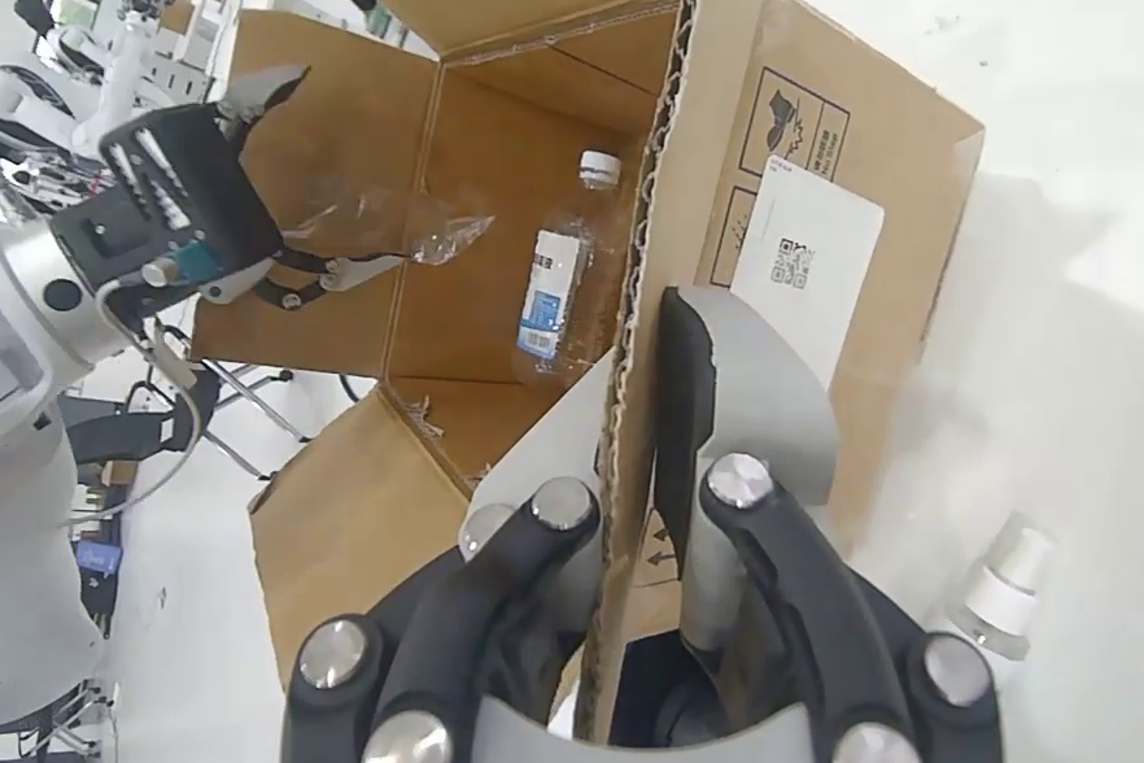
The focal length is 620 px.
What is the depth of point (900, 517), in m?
0.329
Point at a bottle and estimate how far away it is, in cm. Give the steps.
Location: (567, 322)
Edges: (555, 380), (601, 152)
Apparent size = √((601 - 555)² + (380 - 152)²) = 233 px
True size ≈ 17.1 cm
Depth = focal length × true size / apparent size = 620 × 17.1 / 233 = 45.5 cm
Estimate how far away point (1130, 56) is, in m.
0.283
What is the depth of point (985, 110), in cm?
33.1
